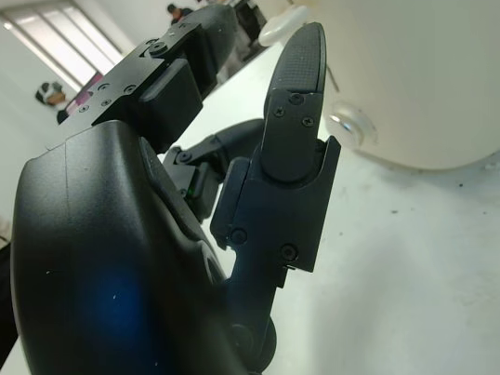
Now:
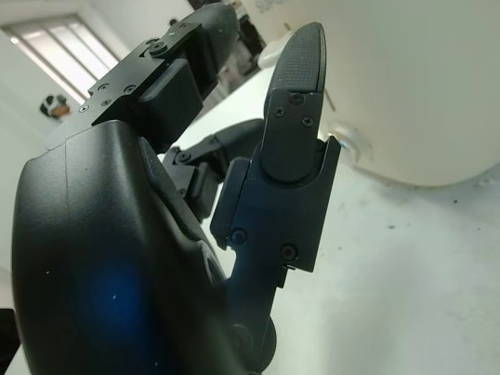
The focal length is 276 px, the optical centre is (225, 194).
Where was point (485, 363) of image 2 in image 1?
[489, 349]
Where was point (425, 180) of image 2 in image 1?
[429, 164]
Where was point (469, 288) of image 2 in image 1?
[473, 273]
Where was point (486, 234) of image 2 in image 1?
[491, 219]
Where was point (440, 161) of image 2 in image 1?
[446, 143]
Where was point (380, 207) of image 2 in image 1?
[382, 191]
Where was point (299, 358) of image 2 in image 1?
[299, 344]
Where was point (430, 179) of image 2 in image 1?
[435, 162]
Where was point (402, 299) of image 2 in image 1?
[404, 284]
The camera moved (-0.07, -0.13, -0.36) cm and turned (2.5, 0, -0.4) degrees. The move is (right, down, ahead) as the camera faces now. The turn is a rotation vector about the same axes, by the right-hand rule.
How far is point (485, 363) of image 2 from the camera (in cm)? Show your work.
In image 1: (489, 349)
Lens distortion: too large to triangulate
Estimated depth ≈ 9.0 cm
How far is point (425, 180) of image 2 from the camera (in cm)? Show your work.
In image 1: (429, 164)
Lens distortion: small
Corrected for the turn = (429, 164) rotated by (-2.5, 0, 0.4) degrees = (428, 178)
Parallax in x = 428 - 425 = 3 px, too small to triangulate
Estimated depth ≈ 13.8 cm
